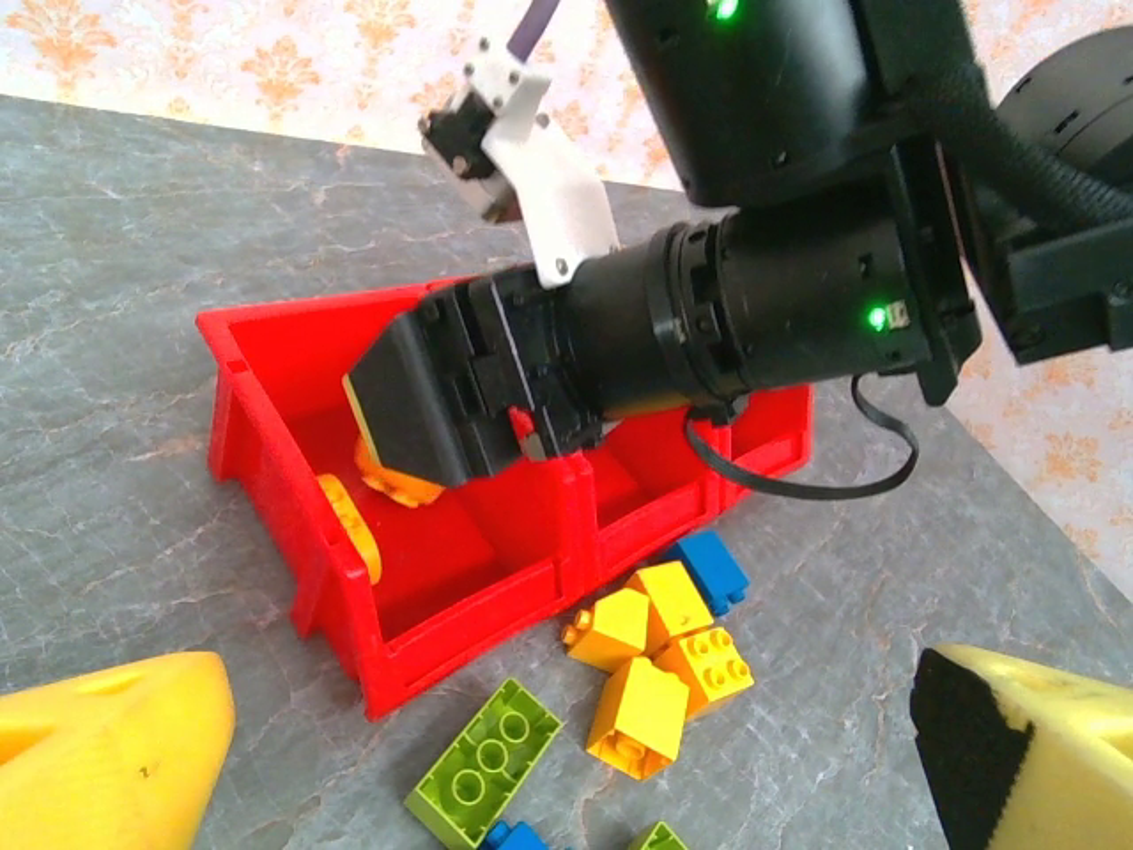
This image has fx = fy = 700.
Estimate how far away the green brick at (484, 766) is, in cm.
28.2
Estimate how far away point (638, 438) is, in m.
0.45
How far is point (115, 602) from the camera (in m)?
0.28
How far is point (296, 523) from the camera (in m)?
0.30
